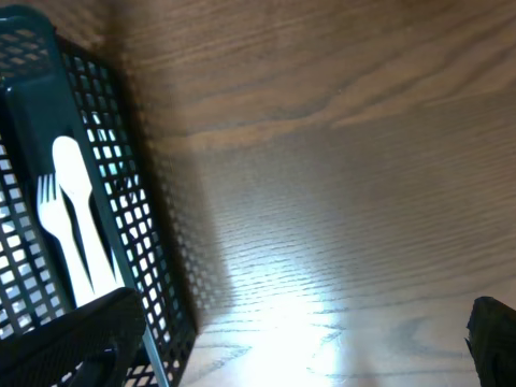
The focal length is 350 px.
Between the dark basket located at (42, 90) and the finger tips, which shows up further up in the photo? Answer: The dark basket located at (42, 90)
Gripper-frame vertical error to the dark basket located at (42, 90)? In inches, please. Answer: 1.1in up
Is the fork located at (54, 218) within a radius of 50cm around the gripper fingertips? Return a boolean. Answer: True
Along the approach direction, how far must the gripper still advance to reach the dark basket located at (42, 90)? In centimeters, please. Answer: 22.6cm
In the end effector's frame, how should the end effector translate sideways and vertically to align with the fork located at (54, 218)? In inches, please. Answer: 8.5in to the left, 2.9in down
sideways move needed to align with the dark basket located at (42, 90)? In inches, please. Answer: 8.7in to the left
